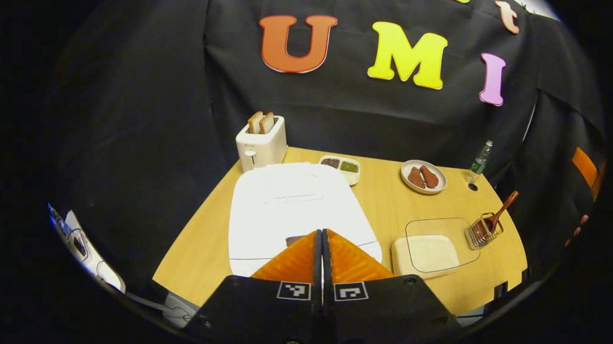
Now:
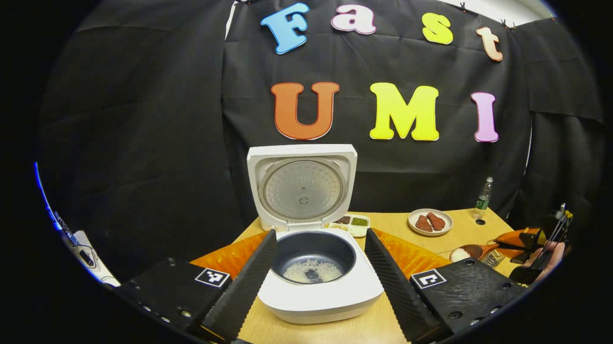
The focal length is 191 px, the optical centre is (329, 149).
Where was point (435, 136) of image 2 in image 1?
[438, 85]
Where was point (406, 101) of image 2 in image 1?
[412, 44]
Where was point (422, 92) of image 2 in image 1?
[430, 39]
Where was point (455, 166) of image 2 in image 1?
[455, 121]
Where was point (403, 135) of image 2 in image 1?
[404, 77]
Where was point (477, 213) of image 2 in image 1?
[471, 176]
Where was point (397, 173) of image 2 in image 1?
[393, 118]
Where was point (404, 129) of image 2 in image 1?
[406, 72]
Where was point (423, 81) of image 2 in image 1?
[432, 29]
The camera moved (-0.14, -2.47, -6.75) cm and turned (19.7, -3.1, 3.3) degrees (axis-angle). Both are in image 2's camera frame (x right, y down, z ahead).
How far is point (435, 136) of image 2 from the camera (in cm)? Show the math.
In image 1: (438, 85)
Lens distortion: too large to triangulate
Estimated depth ≈ 78.8 cm
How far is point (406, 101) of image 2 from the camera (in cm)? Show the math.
In image 1: (412, 44)
Lens distortion: too large to triangulate
Estimated depth ≈ 77.8 cm
